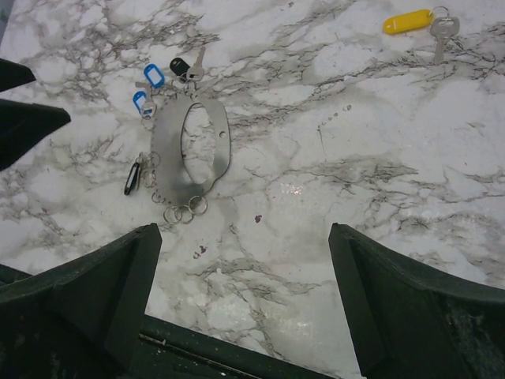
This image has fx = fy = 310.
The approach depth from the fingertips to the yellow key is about 10 inches.
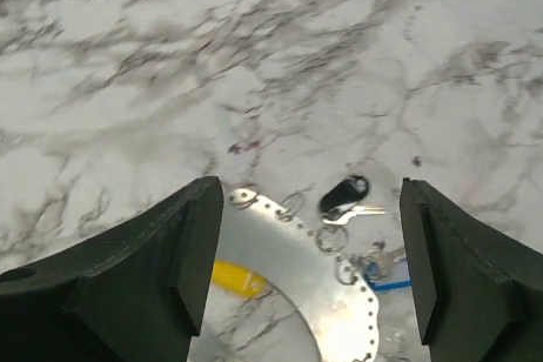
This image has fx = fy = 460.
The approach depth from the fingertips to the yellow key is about 2 inches.
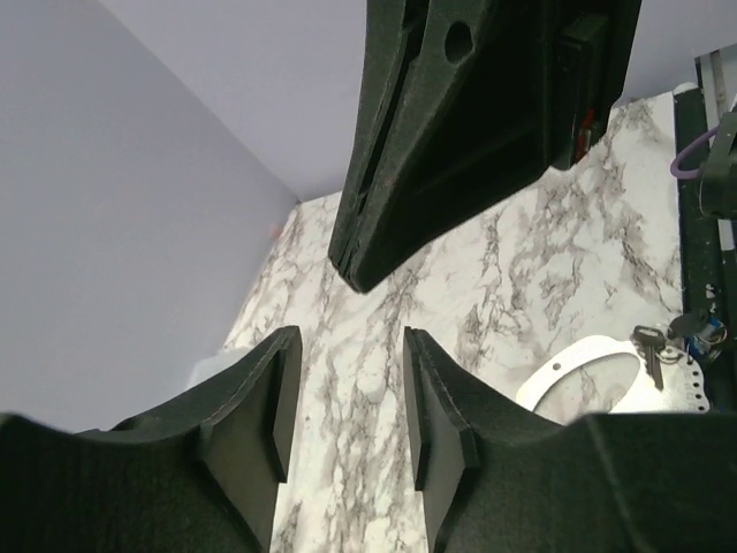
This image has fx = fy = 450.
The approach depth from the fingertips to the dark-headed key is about 5 inches.
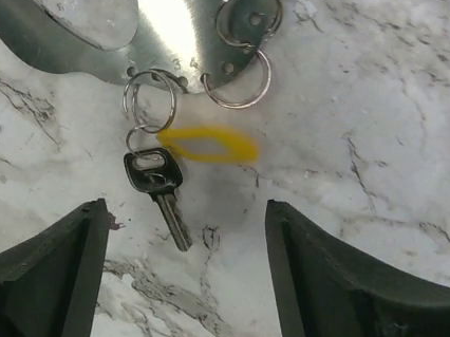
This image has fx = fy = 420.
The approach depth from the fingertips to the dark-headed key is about 1 inch.
